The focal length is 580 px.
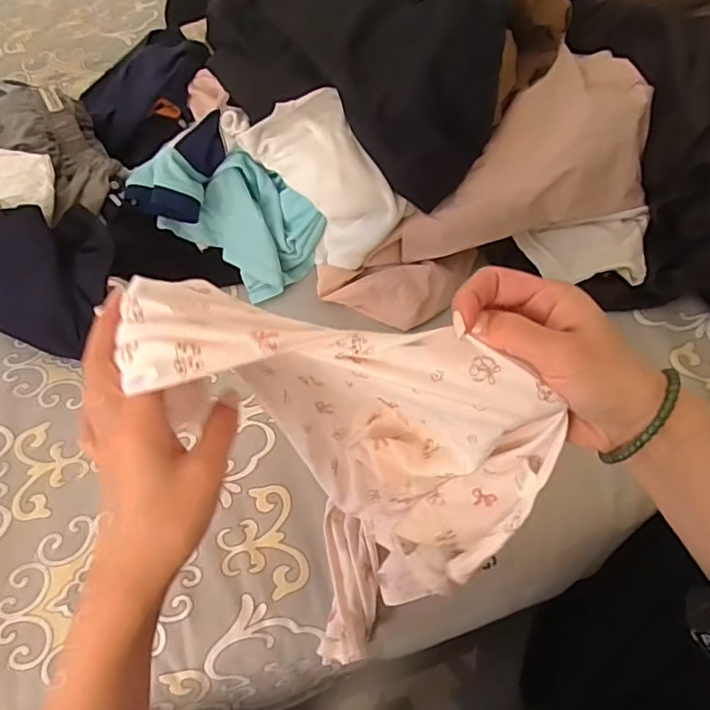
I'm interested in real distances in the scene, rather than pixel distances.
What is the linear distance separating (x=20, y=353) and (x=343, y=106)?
0.47m

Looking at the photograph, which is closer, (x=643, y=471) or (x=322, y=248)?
(x=643, y=471)

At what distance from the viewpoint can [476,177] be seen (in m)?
0.63

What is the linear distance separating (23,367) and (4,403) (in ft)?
0.15

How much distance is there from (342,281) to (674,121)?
0.41m

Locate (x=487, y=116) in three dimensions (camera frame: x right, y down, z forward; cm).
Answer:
(13.1, -23.6, 57.7)

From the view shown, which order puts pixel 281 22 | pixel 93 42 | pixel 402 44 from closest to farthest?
pixel 402 44
pixel 281 22
pixel 93 42

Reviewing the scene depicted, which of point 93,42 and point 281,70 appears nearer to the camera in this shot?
point 281,70

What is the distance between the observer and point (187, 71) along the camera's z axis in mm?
778

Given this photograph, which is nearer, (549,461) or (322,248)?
(549,461)

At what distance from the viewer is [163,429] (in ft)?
1.04

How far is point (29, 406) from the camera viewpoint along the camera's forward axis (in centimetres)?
63.7

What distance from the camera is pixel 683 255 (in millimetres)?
638

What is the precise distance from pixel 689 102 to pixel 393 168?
32.6cm

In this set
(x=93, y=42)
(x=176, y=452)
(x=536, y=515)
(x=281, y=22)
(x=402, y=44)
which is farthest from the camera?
(x=93, y=42)

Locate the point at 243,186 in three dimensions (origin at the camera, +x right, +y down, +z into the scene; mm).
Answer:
(-132, -198, 687)

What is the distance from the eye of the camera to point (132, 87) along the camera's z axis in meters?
0.77

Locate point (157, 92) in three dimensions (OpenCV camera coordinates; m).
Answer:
(-0.261, -0.346, 0.769)

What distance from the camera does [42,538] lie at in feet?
1.84

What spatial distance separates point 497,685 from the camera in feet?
3.74

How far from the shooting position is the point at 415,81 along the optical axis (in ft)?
1.85

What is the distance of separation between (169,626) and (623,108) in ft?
2.24

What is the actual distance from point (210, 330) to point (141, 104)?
1.904 feet
